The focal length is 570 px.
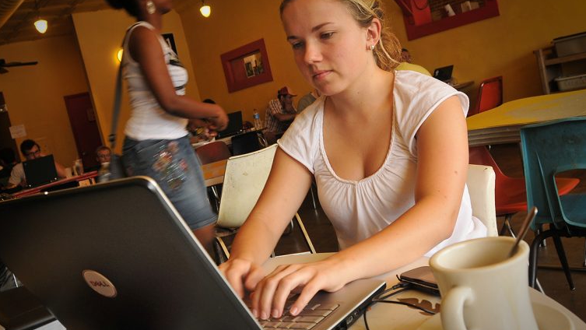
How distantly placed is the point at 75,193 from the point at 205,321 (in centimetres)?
21

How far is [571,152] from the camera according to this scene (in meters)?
2.08

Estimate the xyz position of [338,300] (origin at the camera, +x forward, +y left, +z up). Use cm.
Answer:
(85, -7, -20)

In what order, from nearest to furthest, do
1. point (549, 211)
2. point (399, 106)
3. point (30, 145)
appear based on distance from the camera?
point (399, 106) < point (549, 211) < point (30, 145)

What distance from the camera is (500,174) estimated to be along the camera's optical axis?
9.66ft

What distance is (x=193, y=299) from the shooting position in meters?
0.63

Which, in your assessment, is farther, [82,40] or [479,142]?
[82,40]

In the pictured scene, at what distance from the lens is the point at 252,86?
10.5 m

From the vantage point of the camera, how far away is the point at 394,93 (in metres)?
1.31

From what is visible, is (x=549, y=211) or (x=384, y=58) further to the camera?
(x=549, y=211)

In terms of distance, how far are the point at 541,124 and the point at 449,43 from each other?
19.7 feet

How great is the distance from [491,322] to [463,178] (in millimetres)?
606

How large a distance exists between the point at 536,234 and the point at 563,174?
2.97m

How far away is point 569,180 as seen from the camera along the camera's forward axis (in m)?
2.57

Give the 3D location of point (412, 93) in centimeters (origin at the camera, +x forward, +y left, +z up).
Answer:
(127, -26, 16)

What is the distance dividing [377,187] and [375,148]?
10cm

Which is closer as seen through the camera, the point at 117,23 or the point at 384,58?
the point at 384,58

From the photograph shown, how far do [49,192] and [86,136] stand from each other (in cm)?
1205

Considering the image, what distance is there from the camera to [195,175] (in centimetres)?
226

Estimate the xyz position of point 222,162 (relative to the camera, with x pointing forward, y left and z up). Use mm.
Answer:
(4080, 506, 20)

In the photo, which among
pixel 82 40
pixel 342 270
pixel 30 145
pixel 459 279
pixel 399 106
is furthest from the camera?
pixel 82 40

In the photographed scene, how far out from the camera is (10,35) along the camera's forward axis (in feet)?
35.2

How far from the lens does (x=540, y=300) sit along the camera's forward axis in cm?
74
